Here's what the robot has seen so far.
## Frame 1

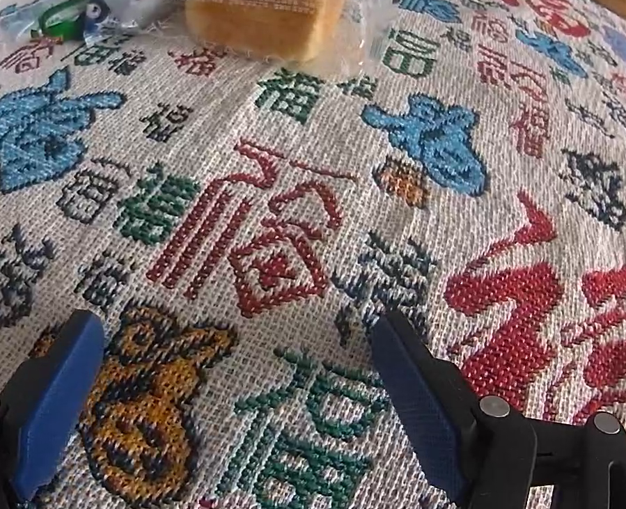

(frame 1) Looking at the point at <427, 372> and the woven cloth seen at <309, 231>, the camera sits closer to the point at <427, 372>.
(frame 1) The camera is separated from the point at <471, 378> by 12cm.
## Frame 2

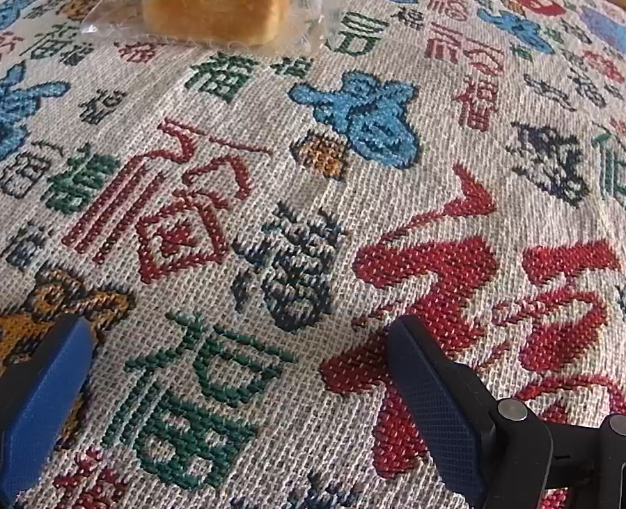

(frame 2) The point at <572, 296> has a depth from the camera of 14cm.
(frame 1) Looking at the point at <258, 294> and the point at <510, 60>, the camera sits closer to the point at <258, 294>.
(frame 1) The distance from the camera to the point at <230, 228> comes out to 14cm.
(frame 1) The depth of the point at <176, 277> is 13cm.
